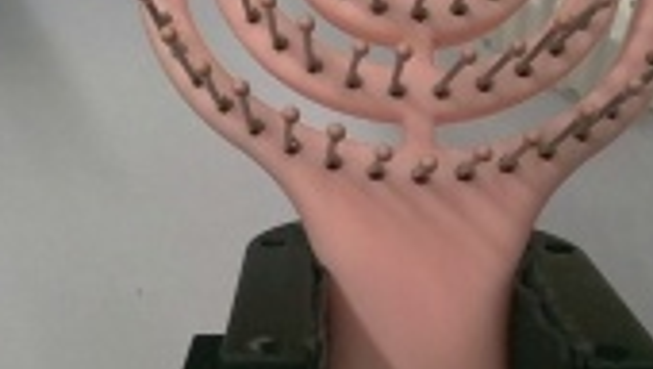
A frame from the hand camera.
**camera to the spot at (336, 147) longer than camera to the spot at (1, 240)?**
No.

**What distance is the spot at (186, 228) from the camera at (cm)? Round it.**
24

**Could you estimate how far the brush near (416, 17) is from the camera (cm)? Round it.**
8

